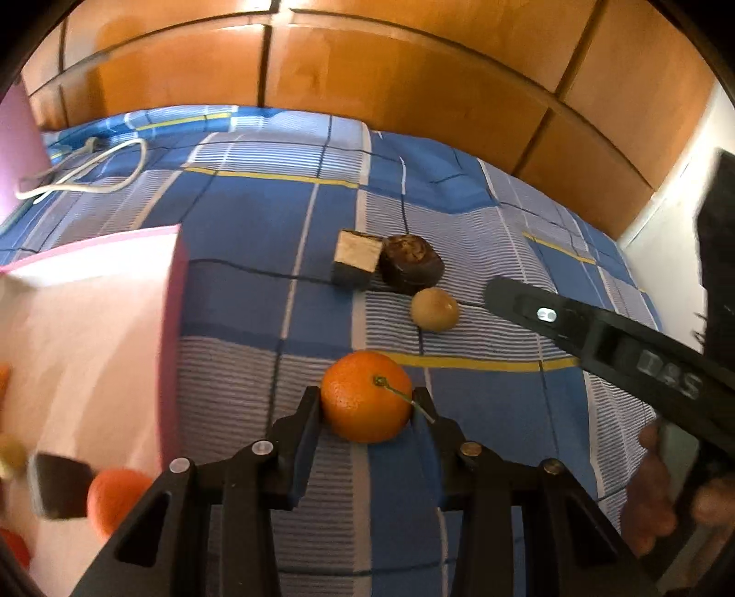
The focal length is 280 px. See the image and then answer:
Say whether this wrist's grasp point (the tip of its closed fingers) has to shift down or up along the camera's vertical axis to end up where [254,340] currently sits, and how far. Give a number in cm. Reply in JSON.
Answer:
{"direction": "up", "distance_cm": 2.4}

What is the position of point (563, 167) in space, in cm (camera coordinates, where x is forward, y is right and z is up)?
(33.5, 33.5, 25.6)

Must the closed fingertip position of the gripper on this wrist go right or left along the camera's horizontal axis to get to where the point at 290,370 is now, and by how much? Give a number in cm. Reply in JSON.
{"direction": "left", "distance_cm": 3.6}

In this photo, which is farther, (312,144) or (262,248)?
(312,144)

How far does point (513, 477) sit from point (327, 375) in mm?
80

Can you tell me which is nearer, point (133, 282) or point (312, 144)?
point (133, 282)

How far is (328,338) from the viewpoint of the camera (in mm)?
148

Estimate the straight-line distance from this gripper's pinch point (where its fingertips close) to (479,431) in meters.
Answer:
0.07

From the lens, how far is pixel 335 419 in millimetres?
106

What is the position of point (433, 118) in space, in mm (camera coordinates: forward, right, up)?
(298, 92, 268)

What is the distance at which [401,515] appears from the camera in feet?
0.34

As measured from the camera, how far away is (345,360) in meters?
0.12

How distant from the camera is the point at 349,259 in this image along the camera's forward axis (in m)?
0.15

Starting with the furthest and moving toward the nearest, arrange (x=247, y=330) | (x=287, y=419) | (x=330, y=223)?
(x=330, y=223)
(x=247, y=330)
(x=287, y=419)

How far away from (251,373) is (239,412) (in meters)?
0.02

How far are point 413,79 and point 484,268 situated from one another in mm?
264

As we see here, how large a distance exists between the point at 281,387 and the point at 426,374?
7.6cm

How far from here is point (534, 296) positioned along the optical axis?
10.3cm

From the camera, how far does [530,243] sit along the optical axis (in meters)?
0.26

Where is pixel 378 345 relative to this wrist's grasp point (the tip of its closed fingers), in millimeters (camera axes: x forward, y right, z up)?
(22, 8, 21)

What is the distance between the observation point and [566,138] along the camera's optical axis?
0.949 ft

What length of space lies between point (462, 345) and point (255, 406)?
0.401 ft

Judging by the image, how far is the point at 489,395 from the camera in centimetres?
15.1

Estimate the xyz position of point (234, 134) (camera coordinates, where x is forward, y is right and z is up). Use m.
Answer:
(0.234, -0.142, 0.202)

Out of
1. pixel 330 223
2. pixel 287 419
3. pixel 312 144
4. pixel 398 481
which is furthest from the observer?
pixel 312 144

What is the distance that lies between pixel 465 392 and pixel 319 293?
0.10 metres

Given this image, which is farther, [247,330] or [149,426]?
[247,330]
